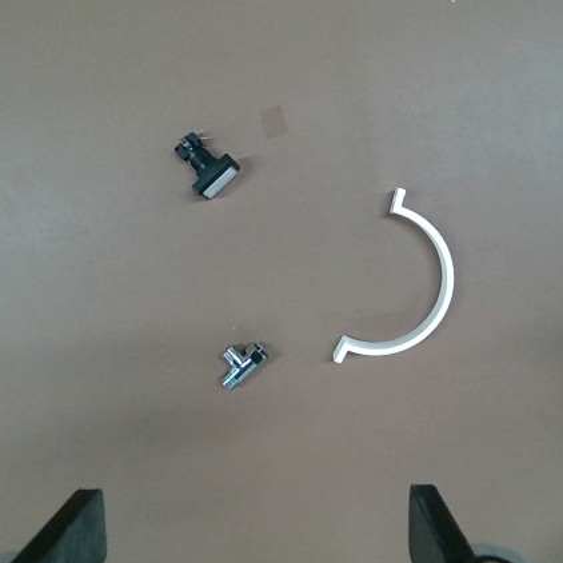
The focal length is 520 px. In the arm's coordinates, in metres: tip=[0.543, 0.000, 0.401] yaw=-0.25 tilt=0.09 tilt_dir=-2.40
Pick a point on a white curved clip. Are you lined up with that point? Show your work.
White curved clip: at (348, 344)
Spot straight below the gripper: (301, 298)
Gap right in the image ≈ 0.050 m
Gap up in the image ≈ -0.048 m
Image right, in the arm's axes = (cos(yaw), sin(yaw)) = (cos(-0.25), sin(-0.25)) = (0.969, -0.247)
Image up, in the arm's axes = (-sin(yaw), cos(yaw)) = (0.247, 0.969)
Move = gap right * image right + gap up * image up = 0.050 * (0.969, -0.247) + (-0.048) * (0.247, 0.969) = (0.037, -0.059) m
Target = tip + move = (0.543, 0.000) + (0.037, -0.059) = (0.580, -0.059) m
Length of the move = sqrt(0.037^2 + (-0.059)^2) = 0.070 m
Lined up (within 0.02 m)? 0.070 >= 0.02, so no
